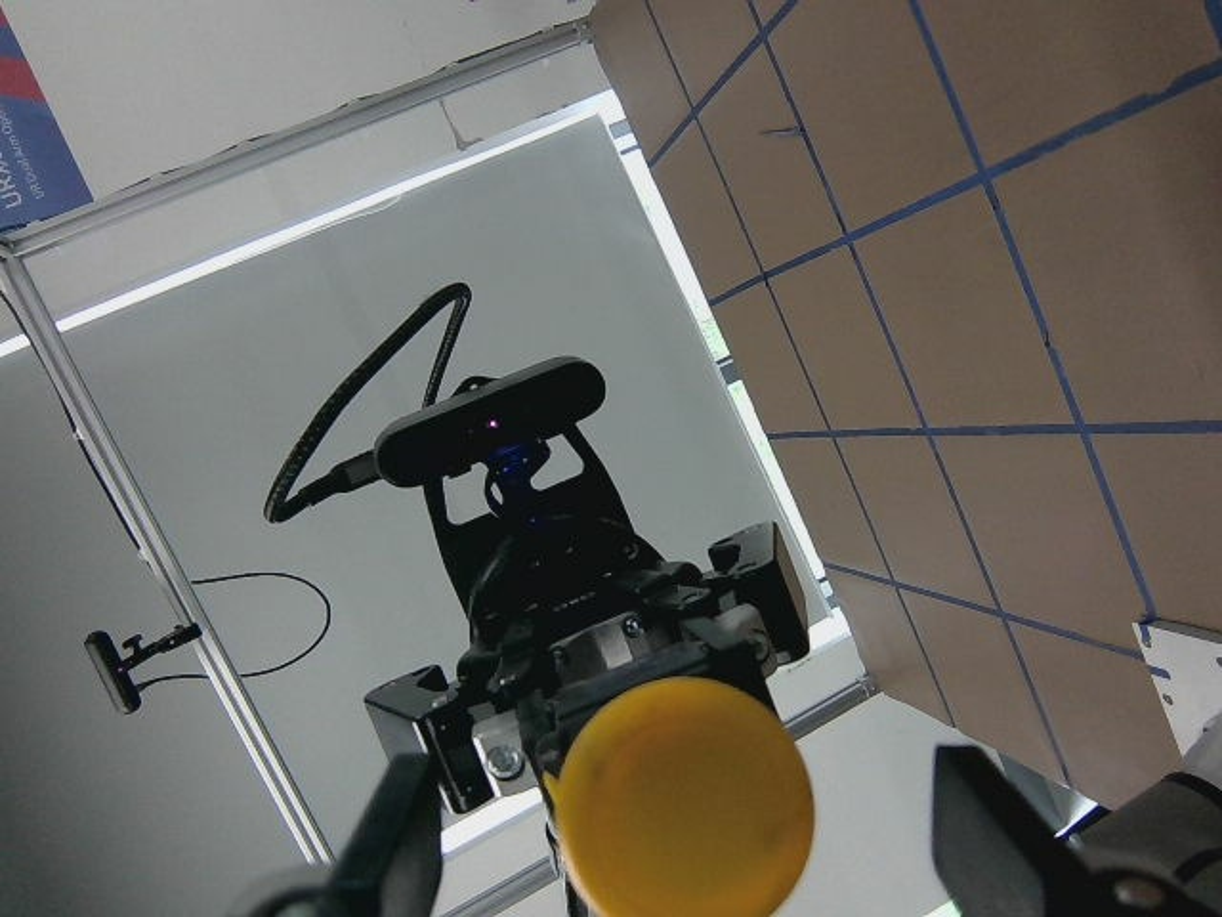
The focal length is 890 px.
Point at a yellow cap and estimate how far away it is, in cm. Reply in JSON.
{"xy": [680, 793], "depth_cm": 13.6}
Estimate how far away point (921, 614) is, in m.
1.256
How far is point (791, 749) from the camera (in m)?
0.140
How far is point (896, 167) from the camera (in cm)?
85.9
